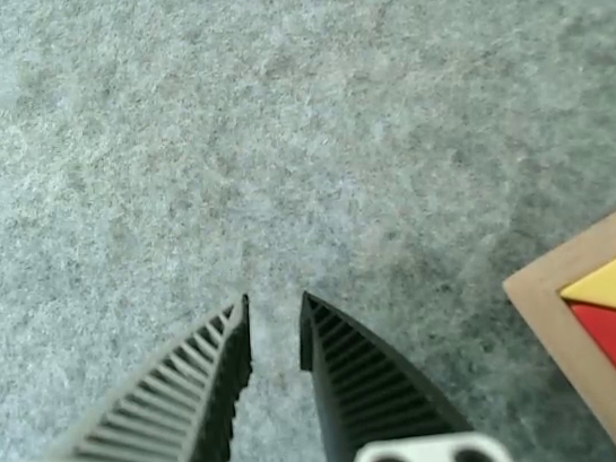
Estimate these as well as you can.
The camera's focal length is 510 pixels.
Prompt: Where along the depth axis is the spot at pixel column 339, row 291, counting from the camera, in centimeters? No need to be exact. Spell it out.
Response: sixteen centimetres

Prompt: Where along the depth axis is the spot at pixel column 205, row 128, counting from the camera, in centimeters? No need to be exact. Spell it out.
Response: eighteen centimetres

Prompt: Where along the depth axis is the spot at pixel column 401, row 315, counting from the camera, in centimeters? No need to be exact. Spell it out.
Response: fifteen centimetres

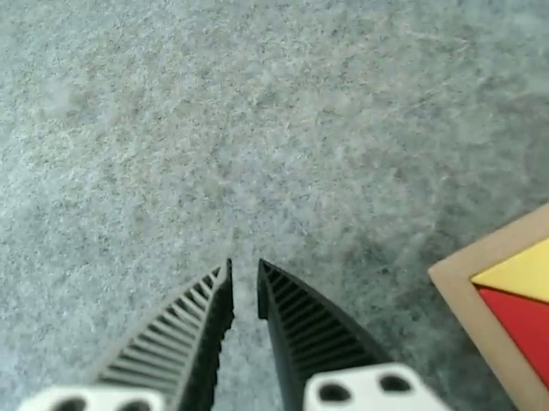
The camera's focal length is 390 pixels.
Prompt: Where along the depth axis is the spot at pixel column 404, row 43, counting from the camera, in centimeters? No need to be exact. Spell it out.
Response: sixteen centimetres

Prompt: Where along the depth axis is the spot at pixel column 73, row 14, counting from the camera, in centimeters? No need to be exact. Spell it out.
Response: twenty-two centimetres

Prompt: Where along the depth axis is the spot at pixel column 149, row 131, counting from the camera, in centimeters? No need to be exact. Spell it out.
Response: nineteen centimetres

